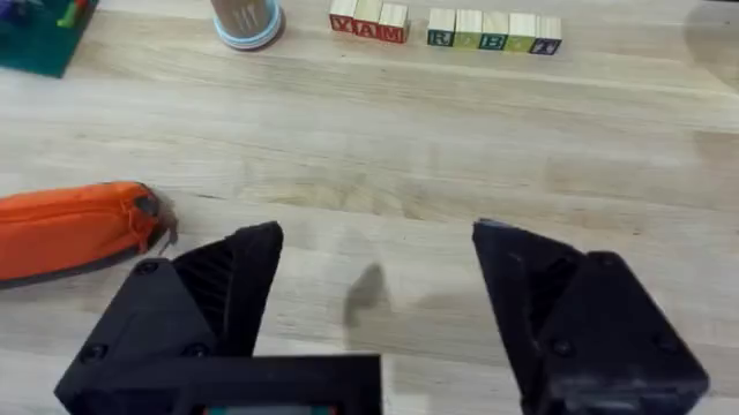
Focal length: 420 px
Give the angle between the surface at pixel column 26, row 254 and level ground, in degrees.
64°
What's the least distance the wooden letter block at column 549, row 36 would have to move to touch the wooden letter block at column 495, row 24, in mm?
30 mm
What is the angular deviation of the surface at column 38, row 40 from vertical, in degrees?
88°
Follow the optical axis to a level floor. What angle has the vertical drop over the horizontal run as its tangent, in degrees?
74°
